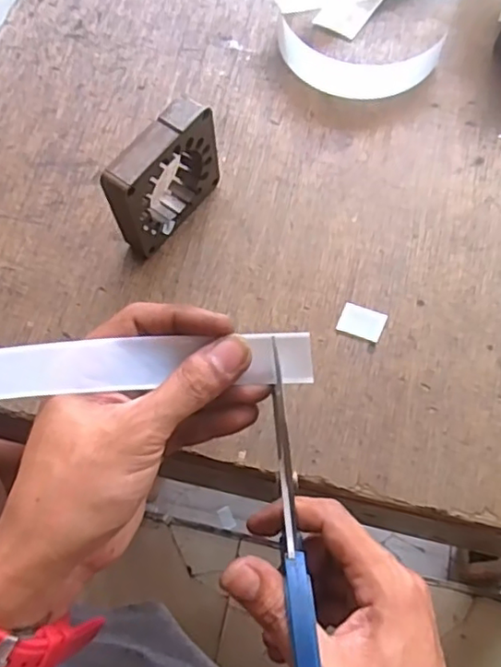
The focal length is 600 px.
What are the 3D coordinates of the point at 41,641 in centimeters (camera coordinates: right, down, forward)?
(-8.9, 13.1, 25.7)

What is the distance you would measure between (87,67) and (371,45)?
21.2cm

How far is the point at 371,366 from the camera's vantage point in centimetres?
34.8

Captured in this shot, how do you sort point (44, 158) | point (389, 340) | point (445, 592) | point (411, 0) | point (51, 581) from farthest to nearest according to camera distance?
point (445, 592), point (411, 0), point (44, 158), point (389, 340), point (51, 581)

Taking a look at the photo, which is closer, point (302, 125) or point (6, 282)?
point (6, 282)

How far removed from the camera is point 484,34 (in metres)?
0.44

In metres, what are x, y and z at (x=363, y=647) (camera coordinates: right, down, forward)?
(0.050, 0.141, 0.274)

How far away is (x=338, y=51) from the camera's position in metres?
0.43

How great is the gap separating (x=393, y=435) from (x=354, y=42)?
293 millimetres

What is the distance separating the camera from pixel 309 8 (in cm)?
44.7

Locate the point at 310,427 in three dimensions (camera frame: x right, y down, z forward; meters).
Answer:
(0.033, 0.053, 0.336)

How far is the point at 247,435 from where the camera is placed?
0.33 m

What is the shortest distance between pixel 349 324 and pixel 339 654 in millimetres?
172

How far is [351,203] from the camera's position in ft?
1.28

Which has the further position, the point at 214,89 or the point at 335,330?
the point at 214,89

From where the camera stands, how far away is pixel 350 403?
0.34m

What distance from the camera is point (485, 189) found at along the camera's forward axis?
0.39m

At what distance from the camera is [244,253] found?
377 mm

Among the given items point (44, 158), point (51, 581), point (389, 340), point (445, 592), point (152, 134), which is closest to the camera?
point (51, 581)

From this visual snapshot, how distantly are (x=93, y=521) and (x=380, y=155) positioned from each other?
29.5 cm

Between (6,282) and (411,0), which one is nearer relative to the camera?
(6,282)

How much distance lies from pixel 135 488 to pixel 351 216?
0.22 meters

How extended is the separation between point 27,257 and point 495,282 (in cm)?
29.4
